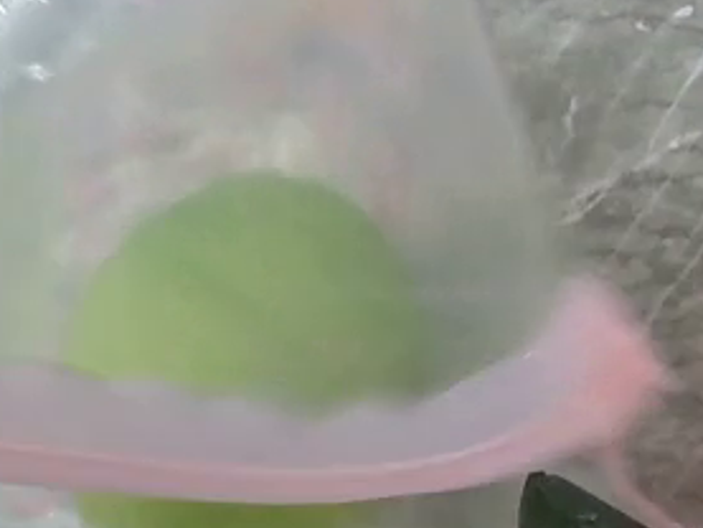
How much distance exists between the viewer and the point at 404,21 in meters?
0.325

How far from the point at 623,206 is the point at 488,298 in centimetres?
4.7

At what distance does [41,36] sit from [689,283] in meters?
0.234

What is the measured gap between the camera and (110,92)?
1.152ft

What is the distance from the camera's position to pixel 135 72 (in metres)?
0.349

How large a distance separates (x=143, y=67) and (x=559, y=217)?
0.491ft

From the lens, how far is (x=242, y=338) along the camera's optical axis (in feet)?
1.065

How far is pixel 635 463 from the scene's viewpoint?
30.0 centimetres

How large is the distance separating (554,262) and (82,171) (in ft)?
0.544

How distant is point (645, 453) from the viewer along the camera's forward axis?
0.299 meters

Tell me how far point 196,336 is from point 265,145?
0.067 metres

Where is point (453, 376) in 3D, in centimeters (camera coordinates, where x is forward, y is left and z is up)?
(31.3, -3.1, -3.6)

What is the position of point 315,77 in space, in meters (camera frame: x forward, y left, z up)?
(0.332, 0.012, 0.060)

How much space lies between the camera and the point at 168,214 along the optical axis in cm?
34.2

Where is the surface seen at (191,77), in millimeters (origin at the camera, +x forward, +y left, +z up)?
(343, 55, 63)

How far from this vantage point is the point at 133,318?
13.34 inches

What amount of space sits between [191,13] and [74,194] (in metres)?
0.074

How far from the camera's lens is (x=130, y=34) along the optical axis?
0.350 m
